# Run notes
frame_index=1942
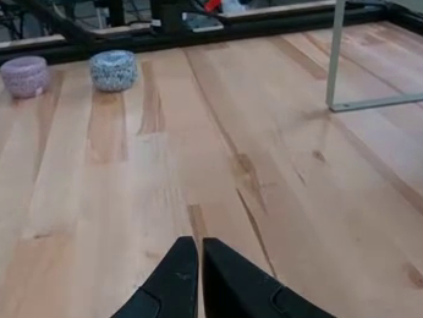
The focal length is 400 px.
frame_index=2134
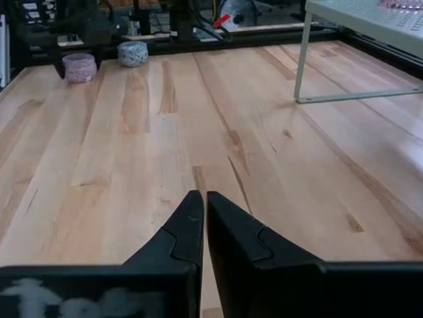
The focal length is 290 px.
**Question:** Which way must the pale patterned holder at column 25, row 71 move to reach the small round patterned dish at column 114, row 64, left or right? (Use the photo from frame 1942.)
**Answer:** right

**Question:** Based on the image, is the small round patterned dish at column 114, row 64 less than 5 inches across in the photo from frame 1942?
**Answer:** yes

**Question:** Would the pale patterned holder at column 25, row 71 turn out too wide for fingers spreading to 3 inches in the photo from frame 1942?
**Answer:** no

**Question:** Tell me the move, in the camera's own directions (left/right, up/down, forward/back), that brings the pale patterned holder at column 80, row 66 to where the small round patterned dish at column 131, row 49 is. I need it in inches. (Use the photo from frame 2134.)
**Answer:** 3.2 inches right / 2.1 inches up / 2.3 inches forward

